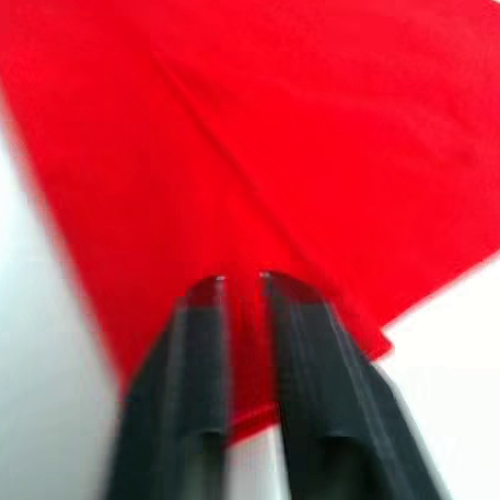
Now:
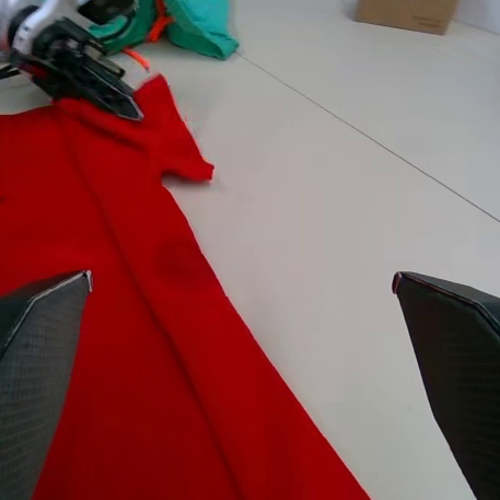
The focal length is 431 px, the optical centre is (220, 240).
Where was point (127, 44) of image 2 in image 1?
out of view
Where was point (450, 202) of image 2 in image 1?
out of view
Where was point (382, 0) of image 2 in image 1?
out of view
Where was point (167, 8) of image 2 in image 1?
out of view
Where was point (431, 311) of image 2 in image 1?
on the gripper
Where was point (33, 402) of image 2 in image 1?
on the gripper
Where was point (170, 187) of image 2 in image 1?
out of view
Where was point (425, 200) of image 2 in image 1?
out of view
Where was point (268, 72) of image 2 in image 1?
out of view
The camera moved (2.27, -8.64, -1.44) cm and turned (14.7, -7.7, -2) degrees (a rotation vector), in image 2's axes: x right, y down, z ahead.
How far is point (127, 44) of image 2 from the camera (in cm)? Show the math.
In image 1: out of view, so can't triangulate
Depth by eye ≈ 48.9 cm
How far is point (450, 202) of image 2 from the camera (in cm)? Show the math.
In image 1: out of view, so can't triangulate
Depth by eye ≈ 29.8 cm
